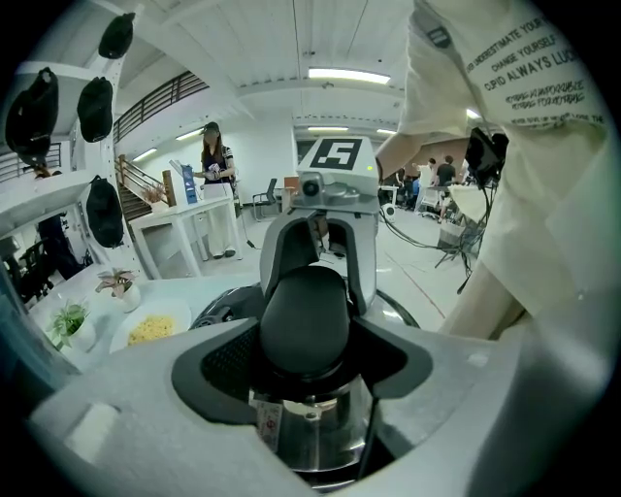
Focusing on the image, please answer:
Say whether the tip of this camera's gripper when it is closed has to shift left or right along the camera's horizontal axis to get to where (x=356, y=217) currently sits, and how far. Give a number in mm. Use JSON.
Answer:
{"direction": "right", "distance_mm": 44}

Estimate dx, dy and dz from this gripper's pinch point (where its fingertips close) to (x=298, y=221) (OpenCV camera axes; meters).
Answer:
(-0.016, -0.080, 0.048)

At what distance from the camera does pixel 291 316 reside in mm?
80

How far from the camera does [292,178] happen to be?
3.69m

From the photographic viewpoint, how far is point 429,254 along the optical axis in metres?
1.61

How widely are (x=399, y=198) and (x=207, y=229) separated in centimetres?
522.6

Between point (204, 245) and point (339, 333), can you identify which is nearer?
point (339, 333)

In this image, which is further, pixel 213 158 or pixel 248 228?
pixel 248 228

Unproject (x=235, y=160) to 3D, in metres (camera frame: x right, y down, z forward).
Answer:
(-1.887, -2.304, 3.382)

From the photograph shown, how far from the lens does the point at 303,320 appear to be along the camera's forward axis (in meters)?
0.08

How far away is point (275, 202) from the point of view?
342.6 centimetres

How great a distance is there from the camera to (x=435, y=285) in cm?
108.5

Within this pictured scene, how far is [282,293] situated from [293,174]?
165.01 inches

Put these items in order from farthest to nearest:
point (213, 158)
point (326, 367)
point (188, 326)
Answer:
point (213, 158)
point (188, 326)
point (326, 367)

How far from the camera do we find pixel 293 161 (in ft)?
11.92

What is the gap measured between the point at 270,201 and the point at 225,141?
221.7 cm

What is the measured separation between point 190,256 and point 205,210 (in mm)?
391

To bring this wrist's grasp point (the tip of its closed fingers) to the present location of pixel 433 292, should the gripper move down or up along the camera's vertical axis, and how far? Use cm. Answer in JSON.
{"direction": "down", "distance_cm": 34.8}

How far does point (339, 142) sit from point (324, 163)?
0.04 m

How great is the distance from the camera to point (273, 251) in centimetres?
13.9

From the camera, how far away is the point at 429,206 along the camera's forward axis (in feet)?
11.44

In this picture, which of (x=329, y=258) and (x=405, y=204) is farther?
(x=405, y=204)

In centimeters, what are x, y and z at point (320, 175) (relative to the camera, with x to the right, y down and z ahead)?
(1.6, -7.7, 14.8)

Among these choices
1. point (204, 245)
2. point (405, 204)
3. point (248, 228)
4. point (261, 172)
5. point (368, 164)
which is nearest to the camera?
point (368, 164)

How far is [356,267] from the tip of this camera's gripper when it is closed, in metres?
0.05

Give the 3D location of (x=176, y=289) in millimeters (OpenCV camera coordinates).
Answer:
(-272, 91, 242)

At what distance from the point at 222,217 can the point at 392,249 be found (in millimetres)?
2185
